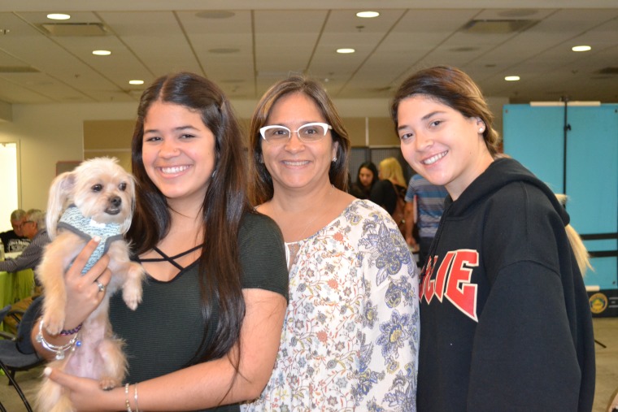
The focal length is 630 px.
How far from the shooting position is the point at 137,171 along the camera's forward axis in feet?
6.40

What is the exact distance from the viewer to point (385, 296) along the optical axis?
1969 mm

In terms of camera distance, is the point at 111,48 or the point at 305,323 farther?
the point at 111,48

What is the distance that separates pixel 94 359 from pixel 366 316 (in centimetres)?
85

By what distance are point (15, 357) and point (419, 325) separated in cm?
364

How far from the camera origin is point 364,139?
15.2 meters

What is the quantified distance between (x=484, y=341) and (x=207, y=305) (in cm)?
69

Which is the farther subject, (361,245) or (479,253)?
(361,245)

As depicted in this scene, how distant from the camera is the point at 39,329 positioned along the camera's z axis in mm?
1894

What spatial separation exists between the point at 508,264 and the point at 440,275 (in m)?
0.35

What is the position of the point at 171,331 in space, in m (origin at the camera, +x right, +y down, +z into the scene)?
(-0.36, 0.33, 1.65)

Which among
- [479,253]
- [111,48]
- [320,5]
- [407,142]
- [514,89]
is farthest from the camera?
[514,89]

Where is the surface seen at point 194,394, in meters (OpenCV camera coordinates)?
(-0.28, 0.46, 1.54)

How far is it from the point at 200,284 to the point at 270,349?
0.82ft

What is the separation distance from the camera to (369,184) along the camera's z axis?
31.7 ft

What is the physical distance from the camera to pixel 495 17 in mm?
7574

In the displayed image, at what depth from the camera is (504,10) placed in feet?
23.6

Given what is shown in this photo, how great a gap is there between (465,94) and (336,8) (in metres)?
5.54

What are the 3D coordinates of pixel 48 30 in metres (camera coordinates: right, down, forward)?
(-3.19, -2.15, 7.73)

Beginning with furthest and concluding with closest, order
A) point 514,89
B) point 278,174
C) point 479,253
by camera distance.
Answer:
point 514,89 > point 278,174 > point 479,253

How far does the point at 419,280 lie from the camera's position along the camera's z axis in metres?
2.06

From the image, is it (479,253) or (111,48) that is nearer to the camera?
(479,253)

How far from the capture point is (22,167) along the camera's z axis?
14.9 m
